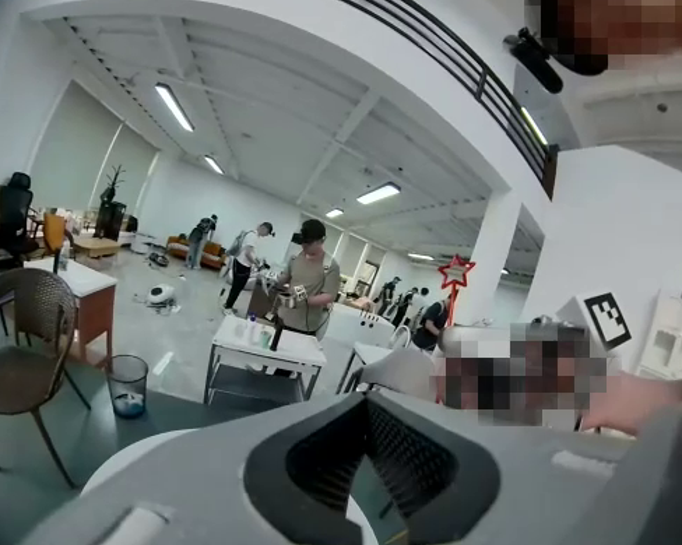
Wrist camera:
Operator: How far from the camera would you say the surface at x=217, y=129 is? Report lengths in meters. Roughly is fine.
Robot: 3.1
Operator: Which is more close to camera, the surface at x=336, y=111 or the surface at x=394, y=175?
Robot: surface at x=336, y=111
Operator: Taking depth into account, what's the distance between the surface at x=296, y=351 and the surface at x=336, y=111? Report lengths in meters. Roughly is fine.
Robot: 2.4
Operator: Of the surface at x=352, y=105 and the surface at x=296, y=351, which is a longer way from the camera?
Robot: surface at x=352, y=105
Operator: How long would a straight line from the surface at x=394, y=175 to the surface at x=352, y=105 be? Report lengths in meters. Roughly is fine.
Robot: 1.1
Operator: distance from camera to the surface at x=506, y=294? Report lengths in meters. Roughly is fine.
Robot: 3.9
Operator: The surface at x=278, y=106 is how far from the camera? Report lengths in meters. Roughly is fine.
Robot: 2.2
